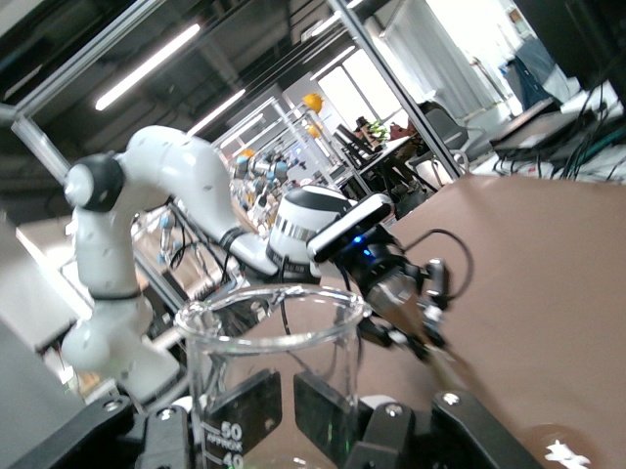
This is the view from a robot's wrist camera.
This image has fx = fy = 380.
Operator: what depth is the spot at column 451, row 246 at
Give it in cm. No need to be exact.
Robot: 93 cm
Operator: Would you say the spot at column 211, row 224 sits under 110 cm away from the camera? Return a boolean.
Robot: True
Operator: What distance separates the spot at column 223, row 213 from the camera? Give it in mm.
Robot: 612 mm
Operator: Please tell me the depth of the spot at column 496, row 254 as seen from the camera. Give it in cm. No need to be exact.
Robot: 76 cm
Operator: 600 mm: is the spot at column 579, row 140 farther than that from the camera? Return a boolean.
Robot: True
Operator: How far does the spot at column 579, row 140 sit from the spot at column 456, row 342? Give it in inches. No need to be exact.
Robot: 26 in
